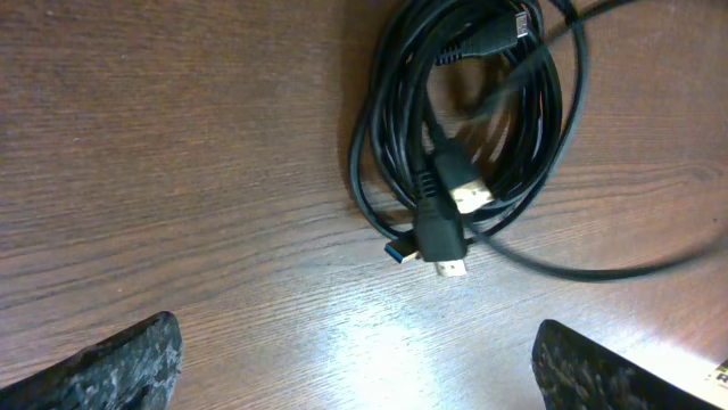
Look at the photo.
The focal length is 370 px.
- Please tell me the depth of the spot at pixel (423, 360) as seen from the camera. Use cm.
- Looks like 24.3 cm.
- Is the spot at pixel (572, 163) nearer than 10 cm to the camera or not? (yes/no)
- no
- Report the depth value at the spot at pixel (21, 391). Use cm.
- It's roughly 5.7 cm from the lens.
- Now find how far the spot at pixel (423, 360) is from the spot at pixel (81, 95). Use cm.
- Straight line: 22.8 cm.
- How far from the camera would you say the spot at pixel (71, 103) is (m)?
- 0.123 m from the camera.
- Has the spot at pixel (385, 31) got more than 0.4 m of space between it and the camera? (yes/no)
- no
